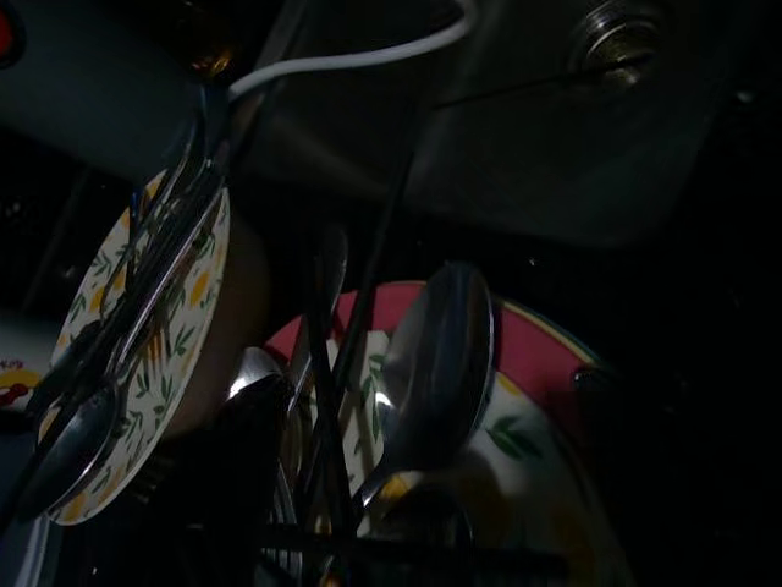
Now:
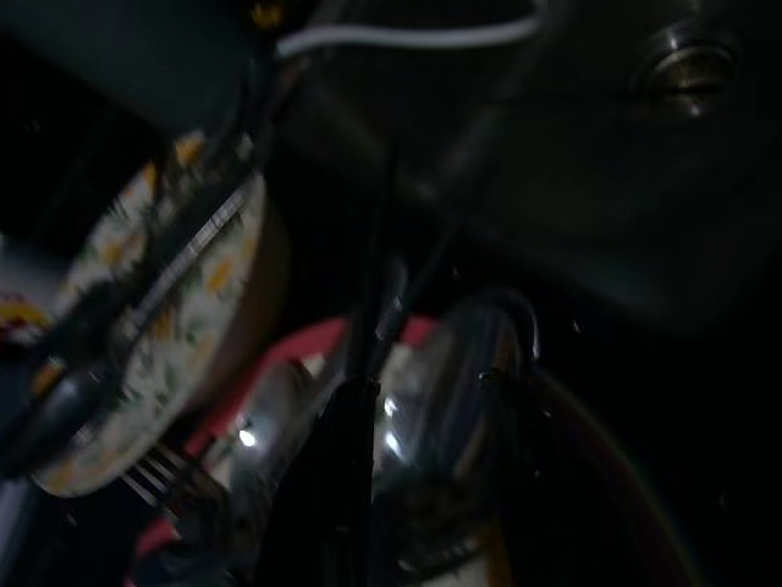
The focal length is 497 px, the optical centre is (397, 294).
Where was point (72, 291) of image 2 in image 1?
[67, 341]
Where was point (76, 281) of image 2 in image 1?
[69, 331]
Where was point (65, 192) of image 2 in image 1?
[51, 259]
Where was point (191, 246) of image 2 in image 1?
[167, 266]
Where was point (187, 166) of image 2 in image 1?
[159, 198]
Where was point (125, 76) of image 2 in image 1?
[92, 133]
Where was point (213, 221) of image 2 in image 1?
[185, 240]
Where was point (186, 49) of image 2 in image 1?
[145, 100]
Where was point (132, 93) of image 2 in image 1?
[101, 149]
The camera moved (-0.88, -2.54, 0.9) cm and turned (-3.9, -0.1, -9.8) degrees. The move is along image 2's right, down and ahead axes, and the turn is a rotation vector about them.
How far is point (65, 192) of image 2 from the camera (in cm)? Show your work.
In image 1: (51, 259)
Lens distortion: small
Corrected for the turn = (51, 259) rotated by (3.9, 0.1, 9.8) degrees = (62, 166)
Shift in y = 166 - 192 = -26 px
Pixels from centre = 166 - 294 = -128 px
Depth = (focal length * move down - pixels from centre * move ahead) / shift = (497 * (-2.54) - (-128) * 0.9) / (-26) = (-1262.38 - (-115.2)) / (-26) = -1147.18 / (-26) = 44.1 cm
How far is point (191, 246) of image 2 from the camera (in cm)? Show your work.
In image 1: (167, 266)
Lens distortion: small
Corrected for the turn = (167, 266) rotated by (3.9, 0.1, 9.8) degrees = (177, 193)
Shift in y = 193 - 246 = -53 px
Pixels from centre = 193 - 294 = -101 px
Depth = (focal length * move down - pixels from centre * move ahead) / shift = (497 * (-2.54) - (-101) * 0.9) / (-53) = (-1262.38 - (-90.9)) / (-53) = -1171.48 / (-53) = 22.1 cm
